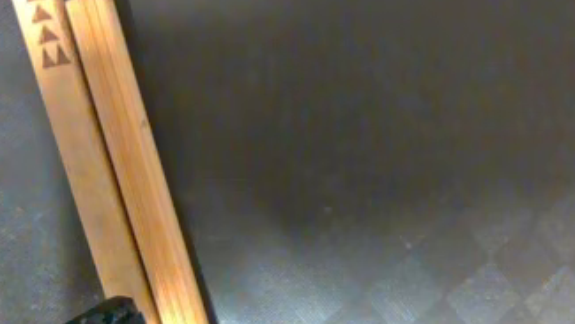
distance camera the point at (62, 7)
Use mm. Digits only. 105
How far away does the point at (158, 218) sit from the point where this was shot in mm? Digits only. 109
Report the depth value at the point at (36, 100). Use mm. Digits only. 110
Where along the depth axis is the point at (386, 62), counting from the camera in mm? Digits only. 112
